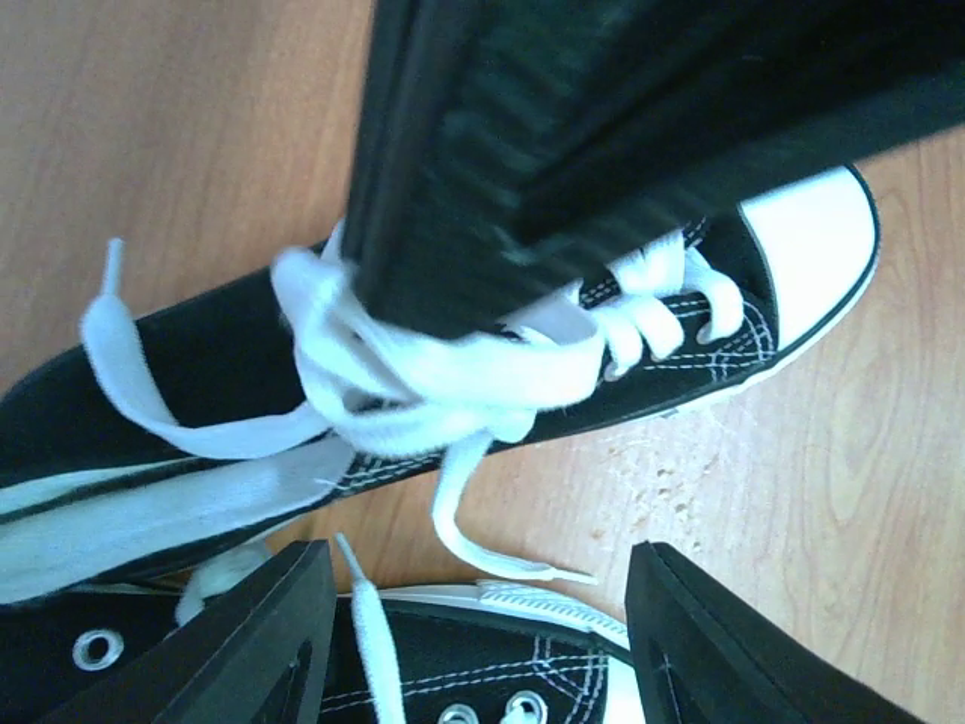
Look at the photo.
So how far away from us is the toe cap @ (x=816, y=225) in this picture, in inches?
approximately 6.7 in
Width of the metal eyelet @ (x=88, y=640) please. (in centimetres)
approximately 1.0 cm
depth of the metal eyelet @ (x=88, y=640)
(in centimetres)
approximately 12.8 cm
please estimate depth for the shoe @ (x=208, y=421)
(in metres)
approximately 0.134 m
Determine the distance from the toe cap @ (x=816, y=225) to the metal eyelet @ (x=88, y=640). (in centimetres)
approximately 21.5 cm
